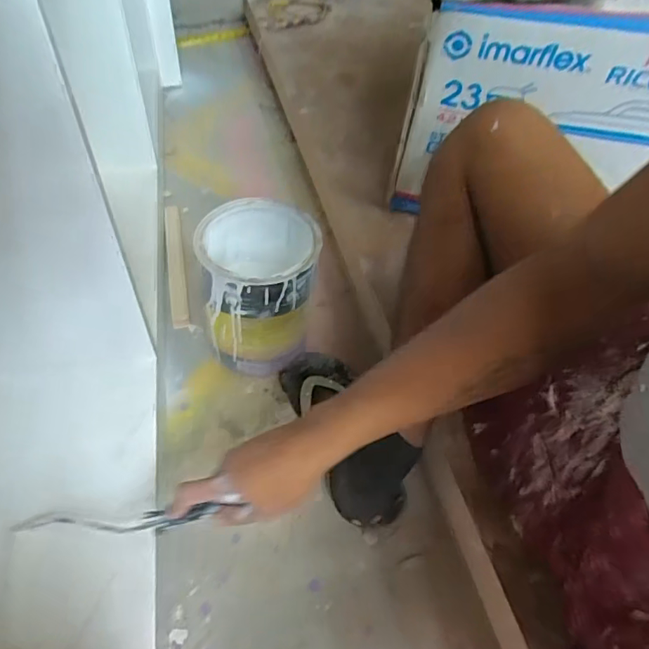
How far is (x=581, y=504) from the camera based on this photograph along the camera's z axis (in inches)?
18.36

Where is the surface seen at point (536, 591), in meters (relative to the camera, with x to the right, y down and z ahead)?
(0.202, 0.261, 0.506)

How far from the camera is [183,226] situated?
96.5 cm

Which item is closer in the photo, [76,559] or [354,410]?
[354,410]

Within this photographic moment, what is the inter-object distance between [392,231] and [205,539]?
54.3 cm

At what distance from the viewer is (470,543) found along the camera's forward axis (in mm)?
566

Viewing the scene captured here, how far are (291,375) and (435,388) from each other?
30.4cm

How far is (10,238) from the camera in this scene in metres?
0.464

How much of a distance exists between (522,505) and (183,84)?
1212 mm

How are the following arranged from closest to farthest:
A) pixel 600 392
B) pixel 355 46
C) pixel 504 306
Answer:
pixel 504 306, pixel 600 392, pixel 355 46

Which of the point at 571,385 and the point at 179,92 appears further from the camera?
the point at 179,92

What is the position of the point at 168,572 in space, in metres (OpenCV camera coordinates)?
(-0.186, 0.294, 0.557)

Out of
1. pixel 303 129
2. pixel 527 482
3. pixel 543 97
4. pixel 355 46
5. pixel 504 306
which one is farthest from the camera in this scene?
pixel 355 46

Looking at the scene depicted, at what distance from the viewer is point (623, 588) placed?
39.8 centimetres

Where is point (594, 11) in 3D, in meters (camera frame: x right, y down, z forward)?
(0.294, -0.347, 0.595)

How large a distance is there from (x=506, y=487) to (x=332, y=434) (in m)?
0.238

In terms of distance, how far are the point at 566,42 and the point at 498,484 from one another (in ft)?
1.672

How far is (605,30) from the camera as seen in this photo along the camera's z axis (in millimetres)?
597

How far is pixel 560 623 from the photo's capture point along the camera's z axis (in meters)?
0.487

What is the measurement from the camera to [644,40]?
0.595m

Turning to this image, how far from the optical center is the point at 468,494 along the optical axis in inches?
22.26

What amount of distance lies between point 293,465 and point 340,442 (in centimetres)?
4.6
